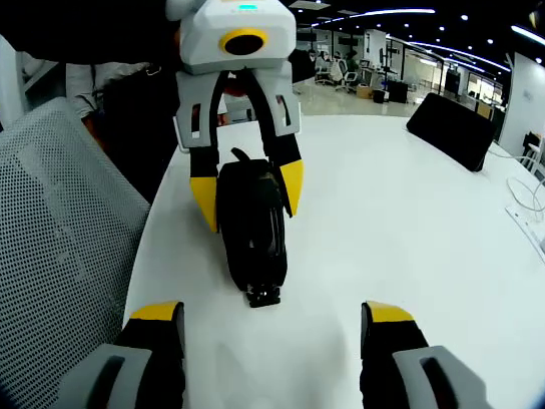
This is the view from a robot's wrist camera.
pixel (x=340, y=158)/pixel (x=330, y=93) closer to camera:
Pixel (x=340, y=158).
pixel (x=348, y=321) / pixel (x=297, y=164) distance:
130 mm.
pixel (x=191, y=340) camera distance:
129 mm.
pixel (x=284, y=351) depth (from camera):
124 mm.
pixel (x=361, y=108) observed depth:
2993 mm.
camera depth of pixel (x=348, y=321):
138 mm.
